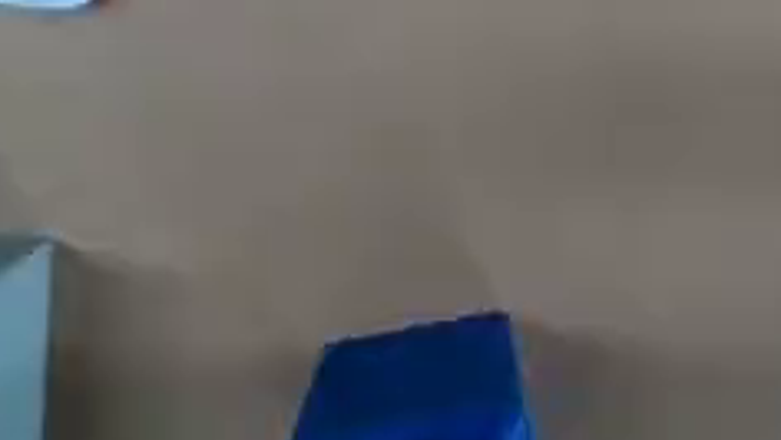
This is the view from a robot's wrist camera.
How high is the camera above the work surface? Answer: 0.30 m.
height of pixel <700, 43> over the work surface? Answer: 0.00 m.
